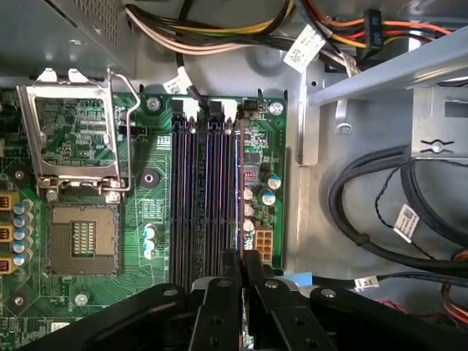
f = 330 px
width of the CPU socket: 41 mm
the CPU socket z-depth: 193 mm
